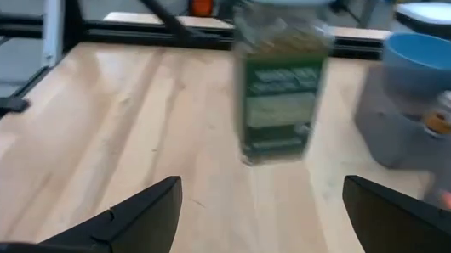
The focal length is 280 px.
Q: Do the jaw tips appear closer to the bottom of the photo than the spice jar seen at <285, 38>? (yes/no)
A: Yes.
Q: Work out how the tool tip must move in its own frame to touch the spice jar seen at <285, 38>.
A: Right 11 millimeters, up 55 millimeters, forward 30 millimeters.
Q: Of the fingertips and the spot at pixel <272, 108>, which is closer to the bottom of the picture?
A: The fingertips.
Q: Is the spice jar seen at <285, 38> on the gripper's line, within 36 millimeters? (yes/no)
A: No.
